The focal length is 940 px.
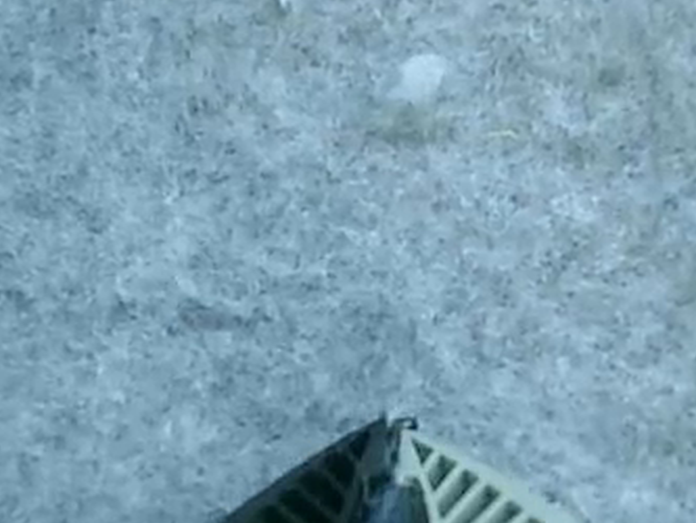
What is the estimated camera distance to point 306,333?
5.41 inches

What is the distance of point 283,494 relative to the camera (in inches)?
4.41

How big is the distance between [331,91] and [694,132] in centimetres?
5.2

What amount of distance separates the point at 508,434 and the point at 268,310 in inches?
1.54

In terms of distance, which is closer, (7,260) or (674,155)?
(674,155)

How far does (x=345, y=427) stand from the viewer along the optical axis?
0.442ft

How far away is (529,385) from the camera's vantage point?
0.130 metres

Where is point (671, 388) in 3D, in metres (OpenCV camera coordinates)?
(0.044, 0.017, 0.125)

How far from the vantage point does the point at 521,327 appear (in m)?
0.131

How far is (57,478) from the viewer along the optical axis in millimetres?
144

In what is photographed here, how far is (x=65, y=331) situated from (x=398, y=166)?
5.6cm

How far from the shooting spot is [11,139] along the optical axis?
151mm

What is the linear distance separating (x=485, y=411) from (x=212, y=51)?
67 mm

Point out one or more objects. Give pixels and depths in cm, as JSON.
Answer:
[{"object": "bench", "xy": [193, 122], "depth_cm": 14.4}]

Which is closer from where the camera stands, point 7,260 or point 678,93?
point 678,93

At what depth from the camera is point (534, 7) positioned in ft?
0.440

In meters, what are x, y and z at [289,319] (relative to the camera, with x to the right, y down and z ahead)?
(-0.008, 0.008, 0.138)
